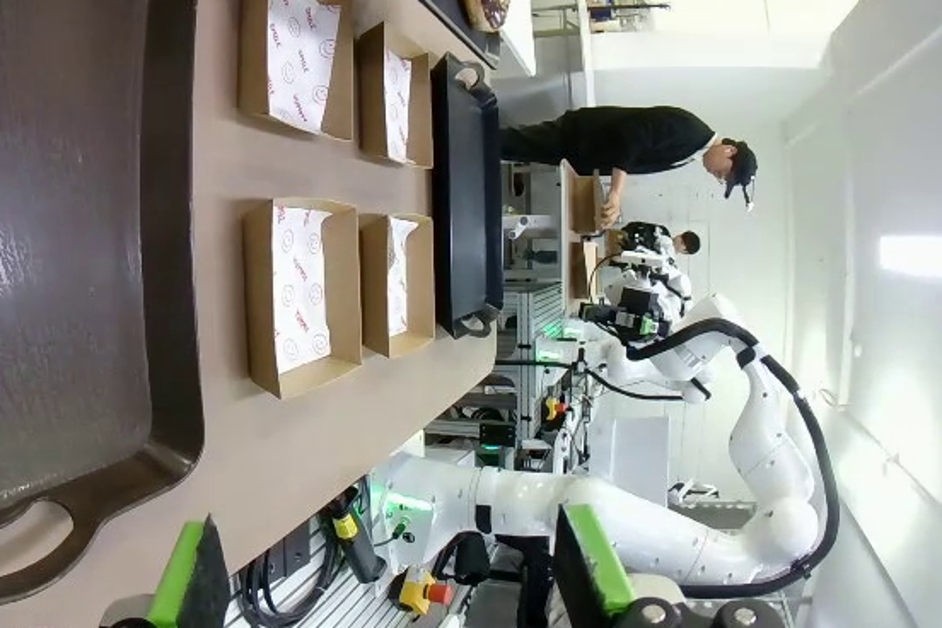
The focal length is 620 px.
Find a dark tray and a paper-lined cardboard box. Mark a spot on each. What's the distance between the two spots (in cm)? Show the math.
Dark tray: pixel (468, 202), depth ≈ 92.1 cm
Paper-lined cardboard box: pixel (285, 34), depth ≈ 46.2 cm
Gap in the image plane ≈ 19.5 cm
Depth gap = 92.1 - 46.2 = 45.9 cm
Straight-line distance = √(gap in the image plane² + depth gap²) = √(19.5² + 45.9²) = 49.9 cm
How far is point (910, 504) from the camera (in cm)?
216.0
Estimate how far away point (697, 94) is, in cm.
336.4
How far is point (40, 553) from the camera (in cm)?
25.8
